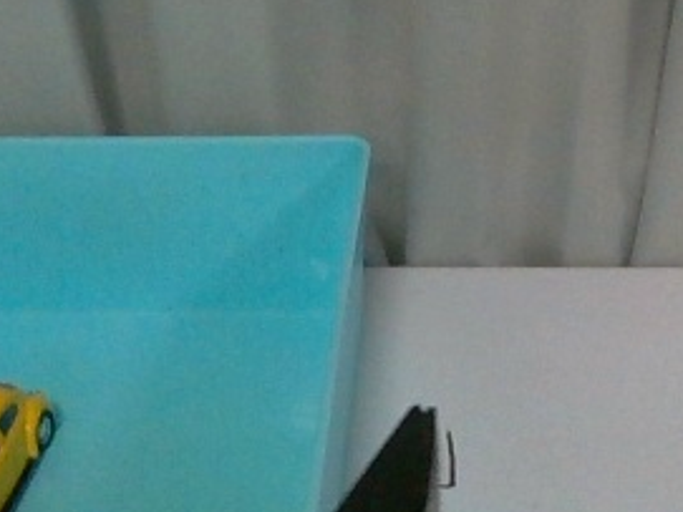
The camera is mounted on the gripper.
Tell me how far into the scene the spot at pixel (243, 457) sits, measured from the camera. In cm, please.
Approx. 45.0 cm.

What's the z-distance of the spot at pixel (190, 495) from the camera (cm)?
Approx. 43.5 cm.

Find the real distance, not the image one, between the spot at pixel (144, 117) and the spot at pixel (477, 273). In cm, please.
Approx. 19.6 cm.

